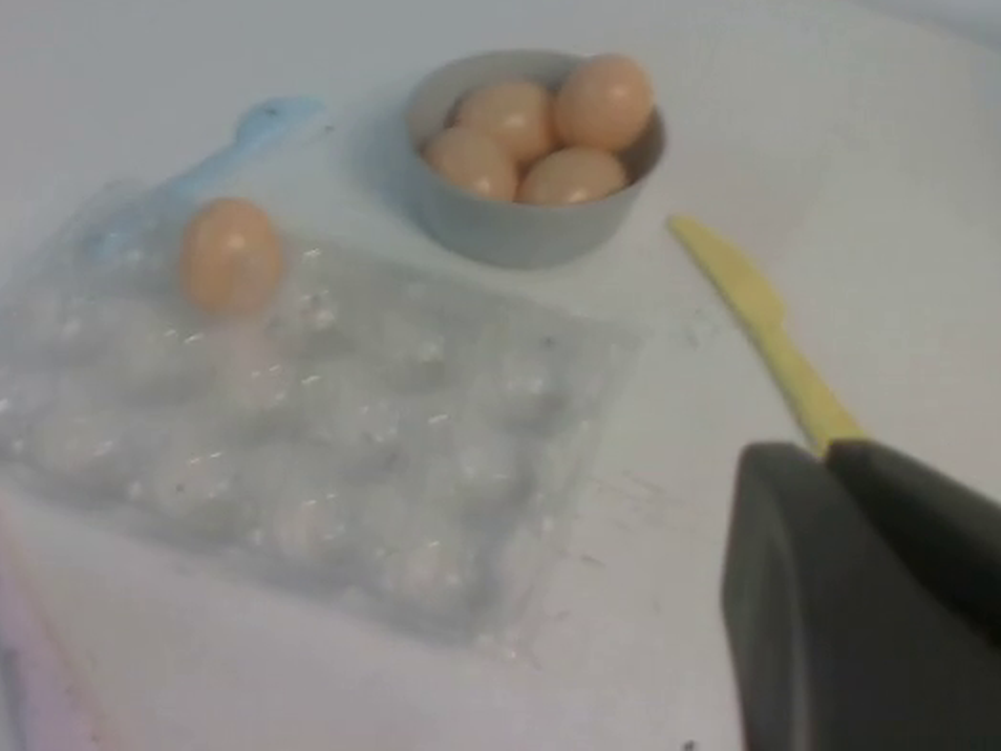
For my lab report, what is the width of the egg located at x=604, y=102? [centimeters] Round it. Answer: ~4 cm.
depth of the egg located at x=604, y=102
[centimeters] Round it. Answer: ~51 cm.
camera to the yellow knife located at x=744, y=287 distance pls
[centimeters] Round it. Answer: ~52 cm.
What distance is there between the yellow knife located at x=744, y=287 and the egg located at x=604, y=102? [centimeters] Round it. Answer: ~10 cm.
